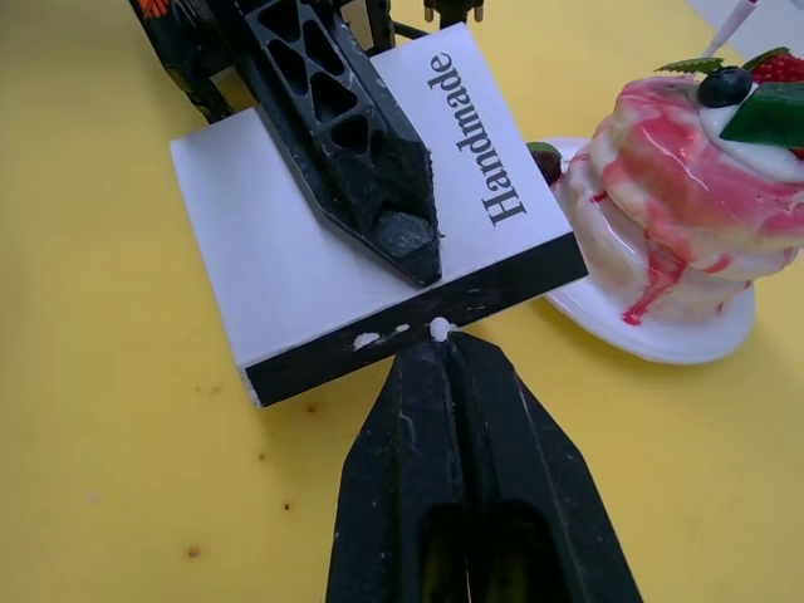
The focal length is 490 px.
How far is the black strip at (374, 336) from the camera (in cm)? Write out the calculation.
True span ≈ 8.2 cm
Edges: (252, 387), (579, 253)
Span in pixels = √((579 − 252)² + (387 − 253)²) = 353 px
Distance from the camera = focal length × true span ÷ span in pixels = 490 × 8.2 ÷ 353 = 11.4 cm
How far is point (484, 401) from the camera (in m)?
0.07
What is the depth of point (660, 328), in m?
0.18
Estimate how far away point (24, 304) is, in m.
0.14
